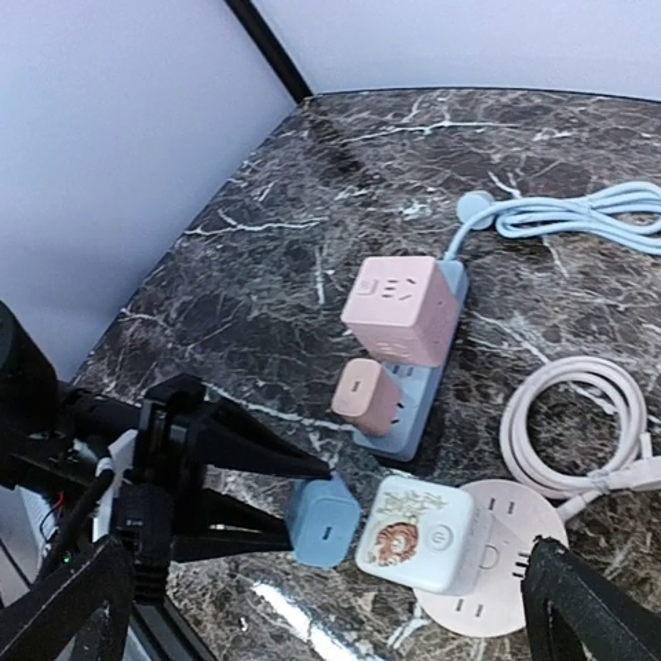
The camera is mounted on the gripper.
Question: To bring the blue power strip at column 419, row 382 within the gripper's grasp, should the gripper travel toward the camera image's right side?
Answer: Yes

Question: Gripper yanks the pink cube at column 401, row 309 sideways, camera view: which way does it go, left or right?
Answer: Left

